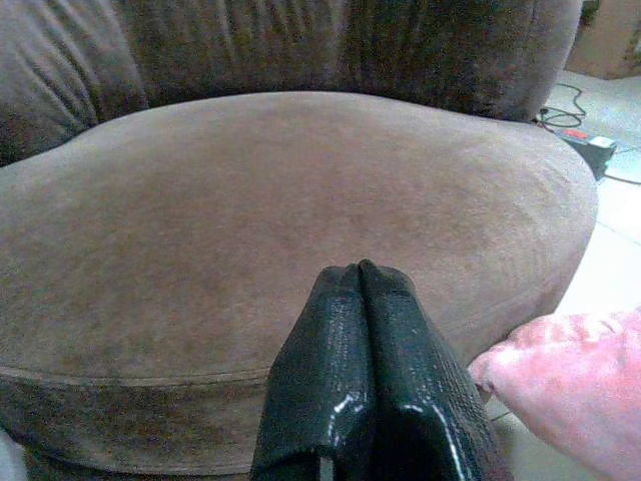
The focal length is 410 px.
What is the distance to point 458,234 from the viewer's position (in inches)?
12.73

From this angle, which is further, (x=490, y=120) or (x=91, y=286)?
(x=490, y=120)

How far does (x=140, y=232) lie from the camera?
0.297 metres

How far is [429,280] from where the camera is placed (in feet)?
0.973

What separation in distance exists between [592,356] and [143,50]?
2.087ft

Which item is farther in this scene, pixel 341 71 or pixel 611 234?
pixel 611 234

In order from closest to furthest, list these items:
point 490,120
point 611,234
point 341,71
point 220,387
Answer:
point 220,387 → point 490,120 → point 341,71 → point 611,234

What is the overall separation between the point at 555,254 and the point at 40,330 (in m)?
0.397

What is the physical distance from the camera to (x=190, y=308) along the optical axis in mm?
262

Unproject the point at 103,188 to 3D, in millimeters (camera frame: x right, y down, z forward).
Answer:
(-185, -46, 341)

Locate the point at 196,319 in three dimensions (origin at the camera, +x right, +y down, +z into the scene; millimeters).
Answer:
(-81, 48, 258)

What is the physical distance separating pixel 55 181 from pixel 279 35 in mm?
406

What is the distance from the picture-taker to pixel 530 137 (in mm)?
511

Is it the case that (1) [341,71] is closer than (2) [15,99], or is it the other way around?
(2) [15,99]

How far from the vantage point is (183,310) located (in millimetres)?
261

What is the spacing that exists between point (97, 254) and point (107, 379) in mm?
88

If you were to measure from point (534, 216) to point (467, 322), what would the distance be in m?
0.130

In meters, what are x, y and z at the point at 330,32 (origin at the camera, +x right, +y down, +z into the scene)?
(0.009, -0.326, 0.628)

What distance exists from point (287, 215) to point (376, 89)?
42.6 cm

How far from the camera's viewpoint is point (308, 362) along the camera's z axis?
63mm

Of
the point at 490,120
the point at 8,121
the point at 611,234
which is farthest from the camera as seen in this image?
the point at 611,234

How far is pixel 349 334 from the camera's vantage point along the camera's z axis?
0.066 meters

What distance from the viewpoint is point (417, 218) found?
32.7 centimetres
